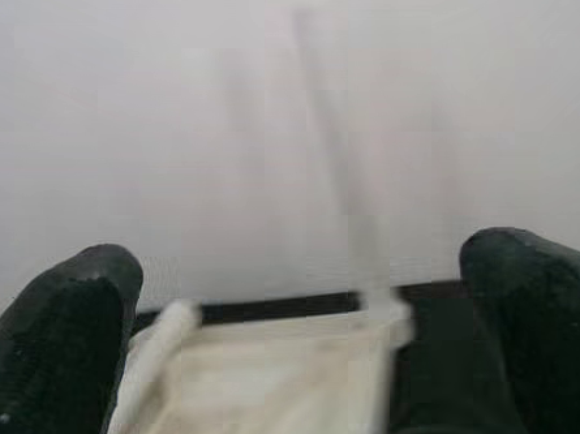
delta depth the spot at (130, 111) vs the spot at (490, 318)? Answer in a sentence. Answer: The depth of the spot at (130, 111) exceeds that of the spot at (490, 318) by 73.4 cm.
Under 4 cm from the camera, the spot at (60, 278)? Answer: No
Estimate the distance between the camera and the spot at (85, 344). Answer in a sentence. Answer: Measured from the camera, the spot at (85, 344) is 7.6 cm away.
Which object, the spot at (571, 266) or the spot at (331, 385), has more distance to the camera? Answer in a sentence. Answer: Between the spot at (571, 266) and the spot at (331, 385), the more distant from the lens is the spot at (331, 385).
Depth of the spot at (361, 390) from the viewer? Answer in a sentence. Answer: Seen from the camera, the spot at (361, 390) lies at a depth of 52.9 cm.
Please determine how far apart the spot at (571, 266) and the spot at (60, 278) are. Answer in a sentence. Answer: The distance from the spot at (571, 266) to the spot at (60, 278) is 7.4 cm.
